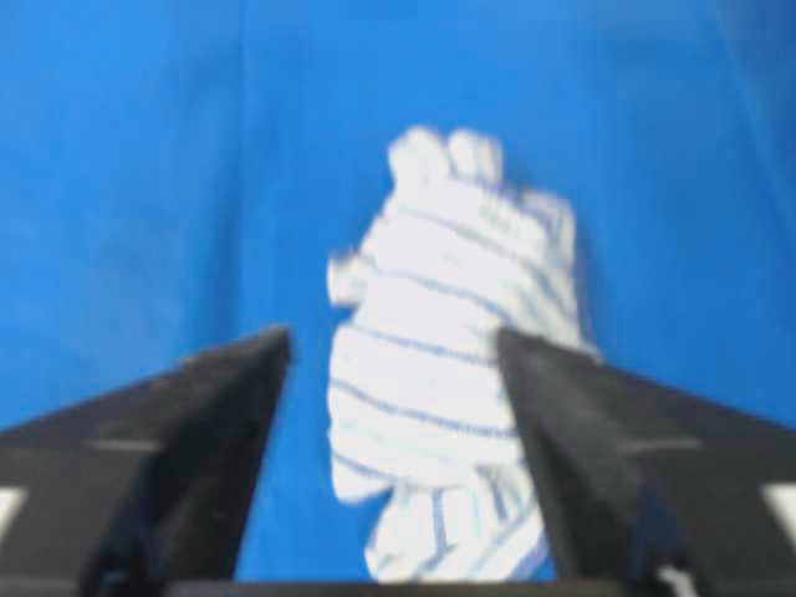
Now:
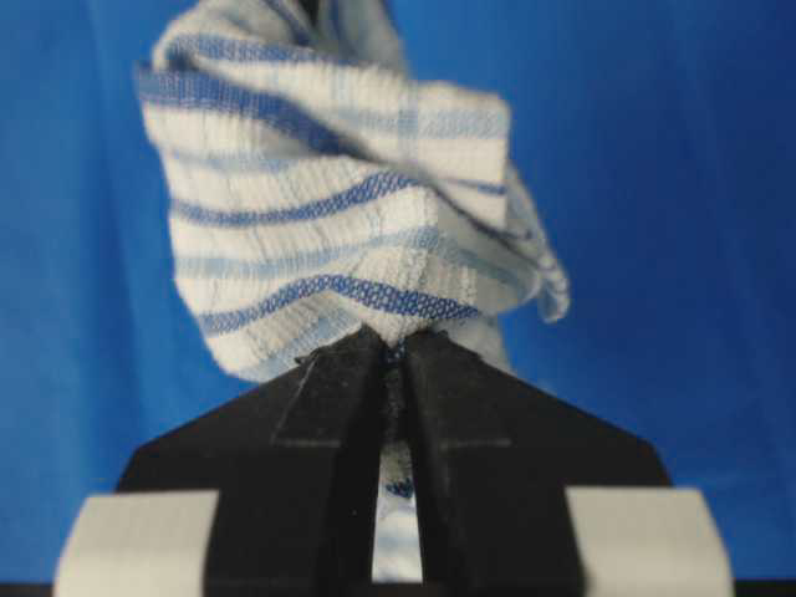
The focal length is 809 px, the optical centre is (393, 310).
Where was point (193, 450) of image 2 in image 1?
on the gripper
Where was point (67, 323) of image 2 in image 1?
[184, 283]
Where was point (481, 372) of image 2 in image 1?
on the gripper
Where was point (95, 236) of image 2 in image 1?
[220, 216]
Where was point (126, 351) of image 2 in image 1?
[231, 312]
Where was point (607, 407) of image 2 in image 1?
hidden
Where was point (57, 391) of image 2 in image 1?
[164, 337]
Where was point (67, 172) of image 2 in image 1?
[206, 164]
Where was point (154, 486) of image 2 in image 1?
on the gripper
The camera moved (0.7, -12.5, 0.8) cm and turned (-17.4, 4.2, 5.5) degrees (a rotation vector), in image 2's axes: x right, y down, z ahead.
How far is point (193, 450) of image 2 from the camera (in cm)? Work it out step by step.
Match in image 1: it moves with the camera, so can't triangulate
Depth ≈ 8.7 cm
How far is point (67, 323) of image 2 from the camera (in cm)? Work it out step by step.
Match in image 1: (184, 283)
Lens distortion: small
With the camera's turn undone = (184, 283) rotated by (17.4, -4.2, -5.5) degrees = (91, 49)
Parallax in y = 49 − 323 = -274 px
Pixels from centre = 49 − 310 = -261 px
Depth = (focal length × move down − pixels from centre × move ahead) ÷ parallax = (809 × (-12.5) − (-261) × 0.8) ÷ (-274) = (-10112.5 − (-208.8)) ÷ (-274) = -9903.7 ÷ (-274) = 36.1 cm
